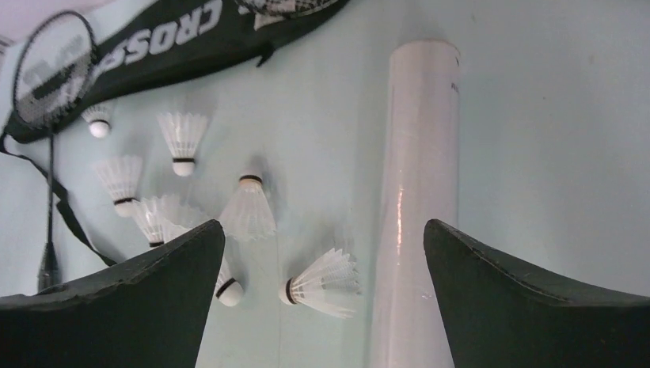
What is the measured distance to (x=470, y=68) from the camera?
0.344 metres

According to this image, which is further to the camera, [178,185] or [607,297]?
[178,185]

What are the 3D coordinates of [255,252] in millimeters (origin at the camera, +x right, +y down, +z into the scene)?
(-79, 78, 384)

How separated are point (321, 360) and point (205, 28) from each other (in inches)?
18.43

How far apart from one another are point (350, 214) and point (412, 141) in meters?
0.103

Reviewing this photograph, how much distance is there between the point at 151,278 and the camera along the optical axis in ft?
0.291

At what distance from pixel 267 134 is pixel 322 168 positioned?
90 mm

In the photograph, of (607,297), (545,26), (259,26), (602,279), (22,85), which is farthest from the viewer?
(22,85)

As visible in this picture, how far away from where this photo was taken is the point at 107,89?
0.514 meters

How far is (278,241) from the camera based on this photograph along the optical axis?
1.239 ft

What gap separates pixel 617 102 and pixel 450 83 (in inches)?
5.55

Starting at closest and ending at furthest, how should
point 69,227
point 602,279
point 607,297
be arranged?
point 607,297, point 602,279, point 69,227

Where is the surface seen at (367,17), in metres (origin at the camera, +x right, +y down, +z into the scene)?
(0.051, -0.197, 0.403)

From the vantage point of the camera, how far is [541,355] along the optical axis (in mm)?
69

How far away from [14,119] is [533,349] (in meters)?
0.823

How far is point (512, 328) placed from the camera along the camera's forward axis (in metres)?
0.079

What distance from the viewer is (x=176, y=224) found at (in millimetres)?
370

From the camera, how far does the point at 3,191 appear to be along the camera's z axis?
598 millimetres

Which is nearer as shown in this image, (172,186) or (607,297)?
(607,297)

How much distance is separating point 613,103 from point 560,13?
0.103 meters

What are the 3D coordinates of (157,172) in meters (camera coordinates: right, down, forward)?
(-0.233, -0.015, 0.469)

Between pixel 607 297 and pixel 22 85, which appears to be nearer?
pixel 607 297

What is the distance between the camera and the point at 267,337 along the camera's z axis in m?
0.356
